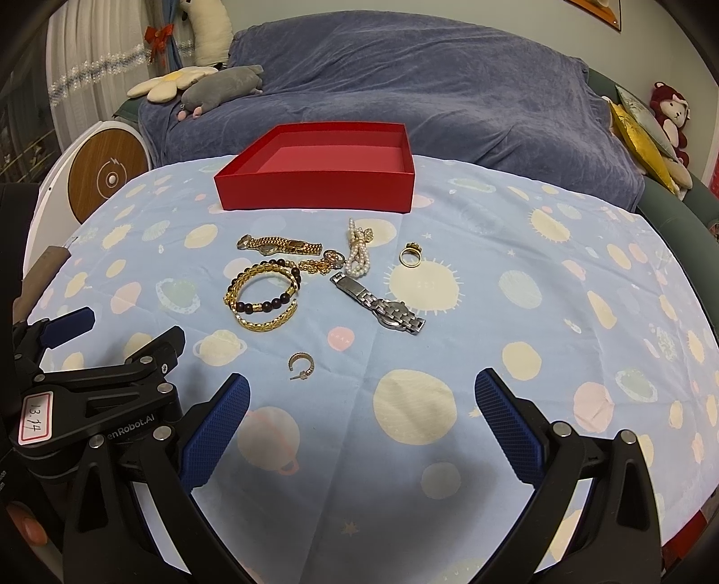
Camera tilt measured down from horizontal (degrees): 48
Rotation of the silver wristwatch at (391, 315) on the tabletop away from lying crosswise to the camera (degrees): 33
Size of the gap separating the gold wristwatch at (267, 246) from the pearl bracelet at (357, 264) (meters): 0.03
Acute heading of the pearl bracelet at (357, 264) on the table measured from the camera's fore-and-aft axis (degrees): 4
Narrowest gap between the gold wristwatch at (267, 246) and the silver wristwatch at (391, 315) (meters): 0.04
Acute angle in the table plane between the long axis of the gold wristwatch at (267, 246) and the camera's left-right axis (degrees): 9
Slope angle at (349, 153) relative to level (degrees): 2
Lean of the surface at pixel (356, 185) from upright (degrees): 2
